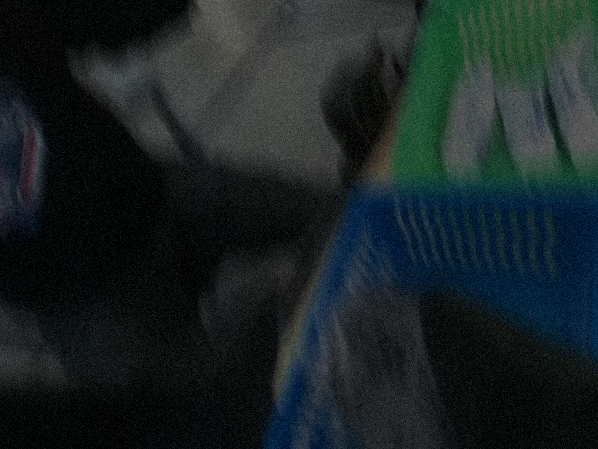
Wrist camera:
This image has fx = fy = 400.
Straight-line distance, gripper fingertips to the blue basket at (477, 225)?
11.1 cm.
